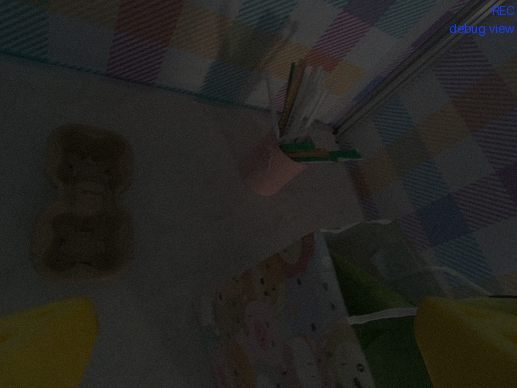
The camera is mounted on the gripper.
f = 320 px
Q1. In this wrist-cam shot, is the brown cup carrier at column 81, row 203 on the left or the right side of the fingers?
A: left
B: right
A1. A

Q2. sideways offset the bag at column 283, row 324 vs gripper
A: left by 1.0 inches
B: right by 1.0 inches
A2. B

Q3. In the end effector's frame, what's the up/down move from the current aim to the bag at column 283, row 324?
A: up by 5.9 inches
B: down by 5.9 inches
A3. B

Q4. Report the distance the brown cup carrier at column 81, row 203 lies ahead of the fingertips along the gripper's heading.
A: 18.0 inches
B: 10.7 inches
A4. B

